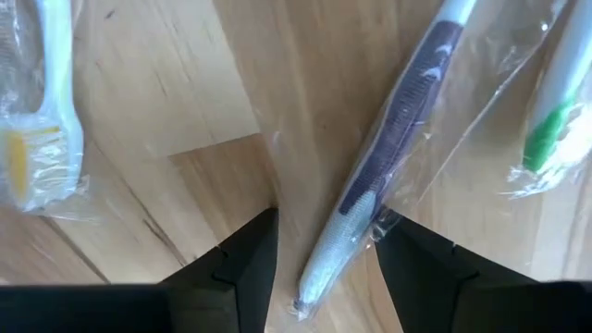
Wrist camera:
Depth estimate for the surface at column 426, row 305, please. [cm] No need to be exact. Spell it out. seven centimetres
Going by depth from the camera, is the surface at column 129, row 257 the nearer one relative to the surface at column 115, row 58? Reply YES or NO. NO
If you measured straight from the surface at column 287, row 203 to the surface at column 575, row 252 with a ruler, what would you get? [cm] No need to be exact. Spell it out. ten centimetres
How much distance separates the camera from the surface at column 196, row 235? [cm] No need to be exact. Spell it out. ten centimetres
